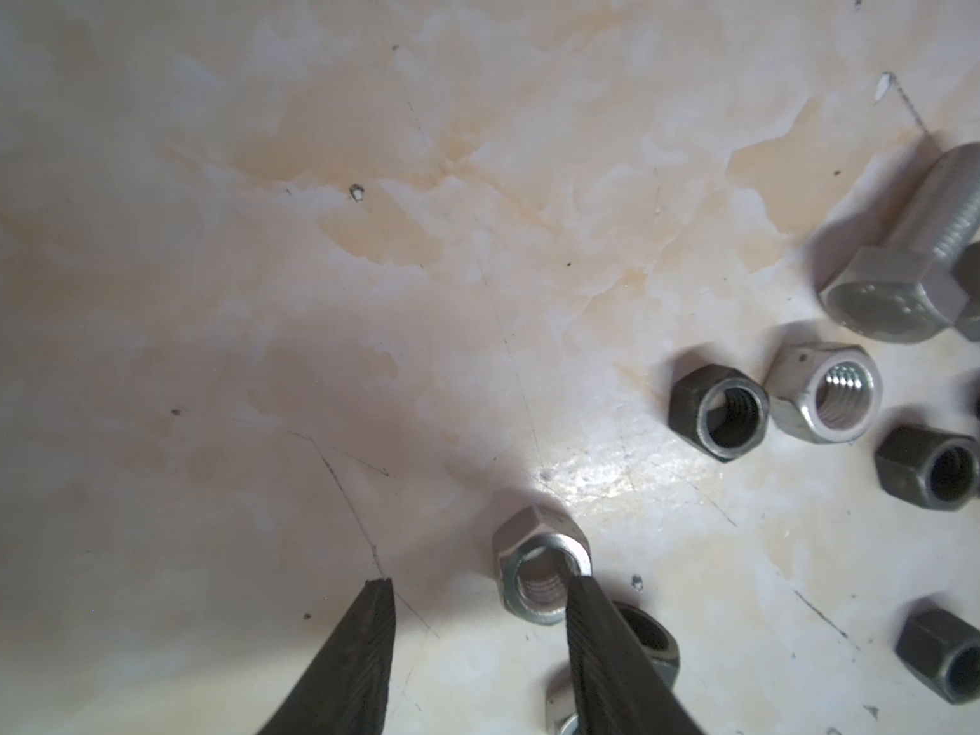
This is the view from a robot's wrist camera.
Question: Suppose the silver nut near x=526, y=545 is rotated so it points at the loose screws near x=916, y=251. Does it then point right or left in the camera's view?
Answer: right

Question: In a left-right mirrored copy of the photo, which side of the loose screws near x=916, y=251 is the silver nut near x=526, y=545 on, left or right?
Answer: right

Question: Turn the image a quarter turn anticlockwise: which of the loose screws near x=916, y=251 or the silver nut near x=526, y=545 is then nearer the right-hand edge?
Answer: the silver nut

